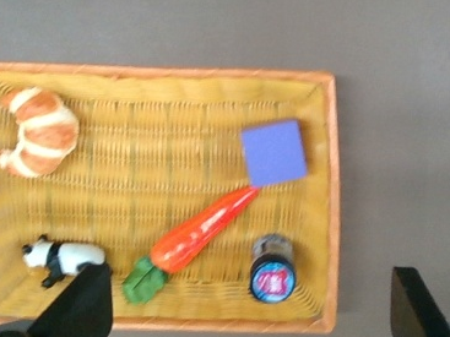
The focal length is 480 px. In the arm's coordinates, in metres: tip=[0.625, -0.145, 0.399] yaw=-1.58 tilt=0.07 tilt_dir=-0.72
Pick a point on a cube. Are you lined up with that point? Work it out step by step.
Cube: pixel (272, 146)
Going straight down, the gripper lands at: (256, 165)
Gap right in the picture ≈ 0.018 m
Gap up in the picture ≈ 0.019 m
Picture right, in the arm's axes = (cos(yaw), sin(yaw)) = (cos(-1.58), sin(-1.58)) = (-0.009, -1.000)
Picture up, in the arm's axes = (-sin(yaw), cos(yaw)) = (1.000, -0.009)
Move = gap right × picture right + gap up × picture up = 0.018 × (-0.009, -1.000) + 0.019 × (1.000, -0.009) = (0.019, -0.018) m
Target = tip + move = (0.625, -0.145) + (0.019, -0.018) = (0.644, -0.163) m
Distance to move = √(0.019² + (-0.018)²) = 0.026 m
Lined up (within 0.02 m)? 0.026 ≥ 0.02, so no
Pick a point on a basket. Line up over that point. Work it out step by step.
Basket: pixel (156, 156)
Going straight down, the gripper lands at: (256, 165)
Gap right in the picture ≈ -0.118 m
Gap up in the picture ≈ 0.005 m
Picture right, in the arm's axes = (cos(yaw), sin(yaw)) = (cos(-1.58), sin(-1.58)) = (-0.009, -1.000)
Picture up, in the arm's axes = (-sin(yaw), cos(yaw)) = (1.000, -0.009)
Move = gap right × picture right + gap up × picture up = -0.118 × (-0.009, -1.000) + 0.005 × (1.000, -0.009) = (0.006, 0.118) m
Target = tip + move = (0.625, -0.145) + (0.006, 0.118) = (0.631, -0.027) m
Distance to move = √(0.006² + 0.118²) = 0.118 m
Lined up already (within 0.02 m)? 0.118 ≥ 0.02, so no
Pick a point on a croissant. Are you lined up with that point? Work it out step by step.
Croissant: pixel (47, 121)
Going straight down, the gripper lands at: (256, 165)
Gap right in the picture ≈ -0.221 m
Gap up in the picture ≈ 0.049 m
Picture right, in the arm's axes = (cos(yaw), sin(yaw)) = (cos(-1.58), sin(-1.58)) = (-0.009, -1.000)
Picture up, in the arm's axes = (-sin(yaw), cos(yaw)) = (1.000, -0.009)
Move = gap right × picture right + gap up × picture up = -0.221 × (-0.009, -1.000) + 0.049 × (1.000, -0.009) = (0.051, 0.221) m
Target = tip + move = (0.625, -0.145) + (0.051, 0.221) = (0.676, 0.076) m
Distance to move = √(0.051² + 0.221²) = 0.227 m
Lined up (within 0.02 m)? 0.227 ≥ 0.02, so no
